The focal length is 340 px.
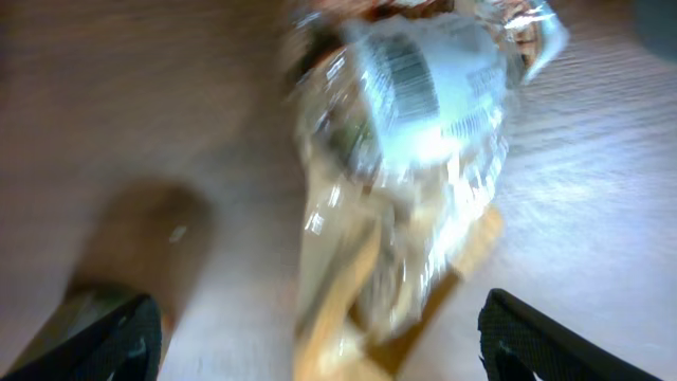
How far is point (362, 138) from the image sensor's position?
3.42 inches

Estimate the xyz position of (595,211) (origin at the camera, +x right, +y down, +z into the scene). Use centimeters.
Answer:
(15.1, 1.2, 20.2)

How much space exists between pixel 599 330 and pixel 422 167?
26.3cm

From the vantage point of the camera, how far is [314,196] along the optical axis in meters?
0.138

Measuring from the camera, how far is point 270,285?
0.688ft

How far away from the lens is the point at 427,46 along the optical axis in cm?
8.5

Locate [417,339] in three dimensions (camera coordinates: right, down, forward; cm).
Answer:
(4.0, 7.6, 17.7)

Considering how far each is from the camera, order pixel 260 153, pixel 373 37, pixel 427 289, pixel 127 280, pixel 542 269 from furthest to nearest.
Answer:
pixel 542 269 → pixel 127 280 → pixel 260 153 → pixel 427 289 → pixel 373 37

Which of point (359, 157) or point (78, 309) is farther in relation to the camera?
point (78, 309)

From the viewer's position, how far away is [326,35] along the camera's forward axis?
0.141 meters

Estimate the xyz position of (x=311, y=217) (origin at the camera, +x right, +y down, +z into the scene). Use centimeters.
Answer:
(-1.2, 1.1, 14.4)

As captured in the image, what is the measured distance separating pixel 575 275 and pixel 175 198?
0.254 m

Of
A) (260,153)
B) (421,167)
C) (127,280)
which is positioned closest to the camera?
(421,167)

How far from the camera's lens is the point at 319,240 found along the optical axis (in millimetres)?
143

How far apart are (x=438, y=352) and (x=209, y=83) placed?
241mm

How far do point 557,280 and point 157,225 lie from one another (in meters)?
0.253

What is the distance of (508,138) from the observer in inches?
6.81

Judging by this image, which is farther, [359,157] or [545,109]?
[545,109]

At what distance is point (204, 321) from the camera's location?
0.221 metres

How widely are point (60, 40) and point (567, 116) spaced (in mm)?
228

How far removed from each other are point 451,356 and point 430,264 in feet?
0.536

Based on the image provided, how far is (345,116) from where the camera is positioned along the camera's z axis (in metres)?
0.084

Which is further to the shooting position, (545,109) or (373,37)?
(545,109)
